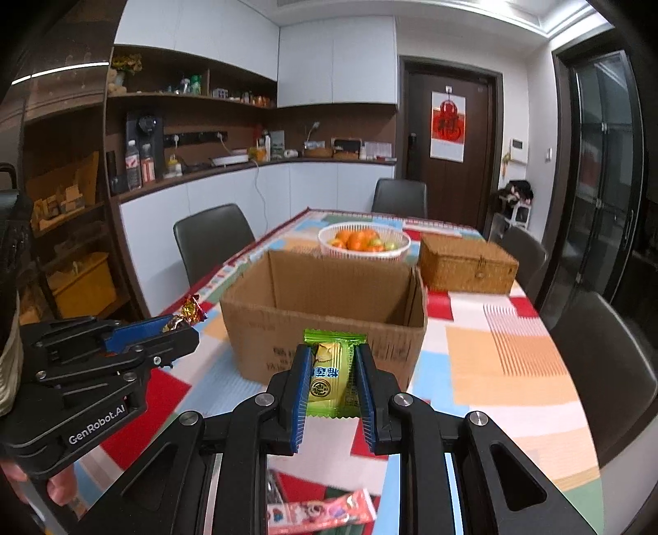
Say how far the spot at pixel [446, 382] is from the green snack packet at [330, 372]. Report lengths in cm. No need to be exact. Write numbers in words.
Thirty-one centimetres
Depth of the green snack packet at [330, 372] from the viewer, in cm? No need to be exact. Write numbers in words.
Eleven centimetres
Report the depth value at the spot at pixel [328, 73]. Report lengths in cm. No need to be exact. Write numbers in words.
One hundred fifty-one centimetres
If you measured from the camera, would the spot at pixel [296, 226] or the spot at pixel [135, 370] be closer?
The spot at pixel [135, 370]
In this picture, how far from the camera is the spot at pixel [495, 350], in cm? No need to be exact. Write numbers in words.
Thirty-nine centimetres
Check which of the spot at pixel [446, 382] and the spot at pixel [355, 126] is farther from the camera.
The spot at pixel [355, 126]
